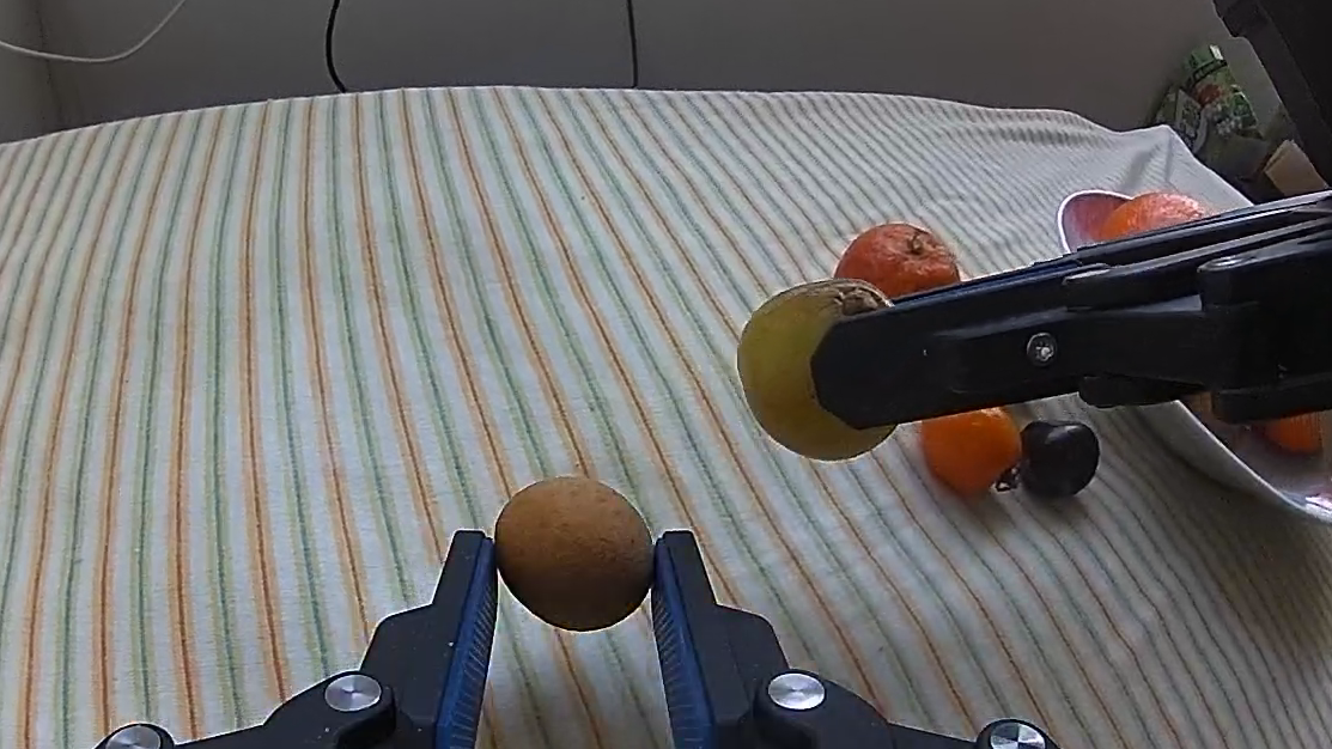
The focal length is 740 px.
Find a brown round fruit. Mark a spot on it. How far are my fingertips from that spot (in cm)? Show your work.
Where the fingertips would meet: at (573, 558), depth ~ 13.1 cm
Brown round fruit: at (572, 543), depth ~ 11.4 cm
Ahead = object depth - fingertip depth = 11.4 - 13.1 = -1.7 cm
Right of the fingertips ~ 0.0 cm
Down from the fingertips ~ -0.7 cm
Distance = sqrt(ahead**2 + right**2 + down**2) = sqrt((-1.7)**2 + 0.0**2 + (-0.7)**2) = 1.8 cm
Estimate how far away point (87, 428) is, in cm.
15.5
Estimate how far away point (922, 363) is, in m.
0.11
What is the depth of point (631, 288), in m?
0.21
